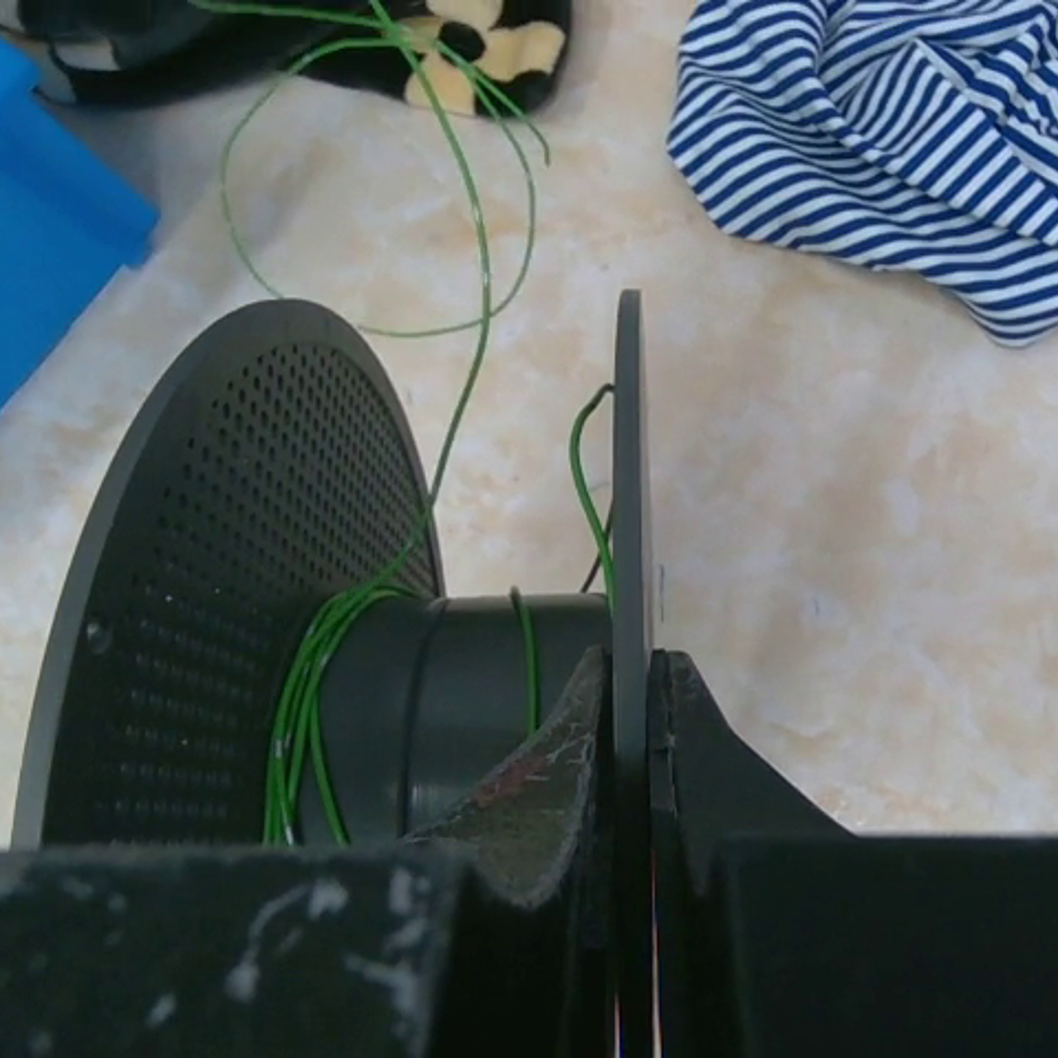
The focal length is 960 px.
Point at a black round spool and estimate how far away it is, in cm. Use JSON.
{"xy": [261, 501], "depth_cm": 15.2}
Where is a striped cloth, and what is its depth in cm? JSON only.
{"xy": [955, 142], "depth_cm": 39.0}
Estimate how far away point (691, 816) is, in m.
0.082
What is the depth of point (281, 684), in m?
0.158
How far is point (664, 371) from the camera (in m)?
0.438
